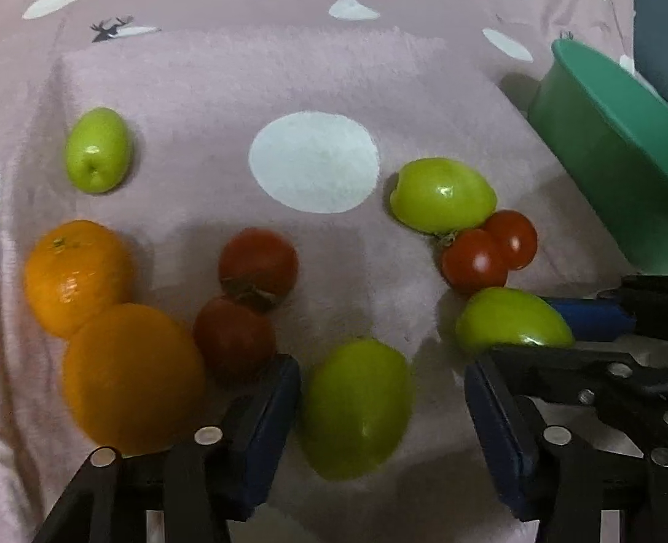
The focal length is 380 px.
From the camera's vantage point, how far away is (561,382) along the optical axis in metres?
0.099

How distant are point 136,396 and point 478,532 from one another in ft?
0.393

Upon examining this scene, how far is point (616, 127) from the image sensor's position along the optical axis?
14.2cm

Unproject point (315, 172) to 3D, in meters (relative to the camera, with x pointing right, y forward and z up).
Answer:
(-0.010, 0.184, 0.049)

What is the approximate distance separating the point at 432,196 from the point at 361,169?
48 mm

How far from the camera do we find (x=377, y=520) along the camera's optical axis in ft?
0.359

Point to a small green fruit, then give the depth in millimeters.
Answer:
(98, 150), 135 millimeters

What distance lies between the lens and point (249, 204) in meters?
0.168

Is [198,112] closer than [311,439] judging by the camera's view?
No

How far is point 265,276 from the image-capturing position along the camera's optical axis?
128 millimetres

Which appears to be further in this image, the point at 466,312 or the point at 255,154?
the point at 255,154

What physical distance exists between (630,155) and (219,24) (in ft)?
0.958

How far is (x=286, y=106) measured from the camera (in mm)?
202

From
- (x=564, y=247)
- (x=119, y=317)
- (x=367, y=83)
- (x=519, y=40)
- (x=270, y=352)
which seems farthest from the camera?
(x=519, y=40)

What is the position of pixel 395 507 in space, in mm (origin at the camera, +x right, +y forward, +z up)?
(19, 113, -83)

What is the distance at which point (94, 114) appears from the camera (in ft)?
0.455

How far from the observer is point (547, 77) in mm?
198

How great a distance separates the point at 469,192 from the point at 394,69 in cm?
12.4
